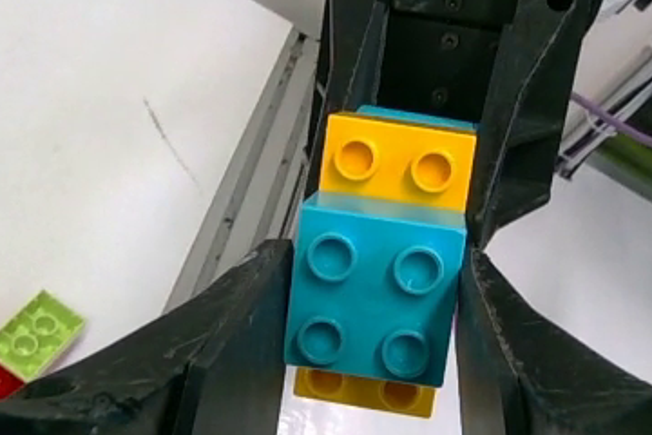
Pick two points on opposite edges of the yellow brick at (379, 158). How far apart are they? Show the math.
True size ≈ 3.1 cm
Endpoints: (325, 150), (470, 173)
Apparent size = √((470 - 325)² + (173 - 150)²) = 147 px
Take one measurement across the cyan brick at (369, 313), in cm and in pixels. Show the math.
True size ≈ 3.4 cm
Endpoints: (360, 376), (386, 202)
Apparent size = √((386 - 360)² + (376 - 202)²) = 176 px
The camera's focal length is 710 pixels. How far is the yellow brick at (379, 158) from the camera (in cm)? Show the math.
Distance from the camera = focal length × true size / apparent size = 710 × 3.1 / 147 = 15.0 cm
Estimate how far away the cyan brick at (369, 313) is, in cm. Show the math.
Distance from the camera = focal length × true size / apparent size = 710 × 3.4 / 176 = 13.7 cm
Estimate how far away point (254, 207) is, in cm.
59.7
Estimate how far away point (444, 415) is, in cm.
56.4
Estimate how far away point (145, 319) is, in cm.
47.6
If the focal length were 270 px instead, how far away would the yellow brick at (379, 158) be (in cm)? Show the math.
Distance from the camera = focal length × true size / apparent size = 270 × 3.1 / 147 = 5.7 cm
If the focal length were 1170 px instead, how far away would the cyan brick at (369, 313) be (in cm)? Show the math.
Distance from the camera = focal length × true size / apparent size = 1170 × 3.4 / 176 = 22.6 cm
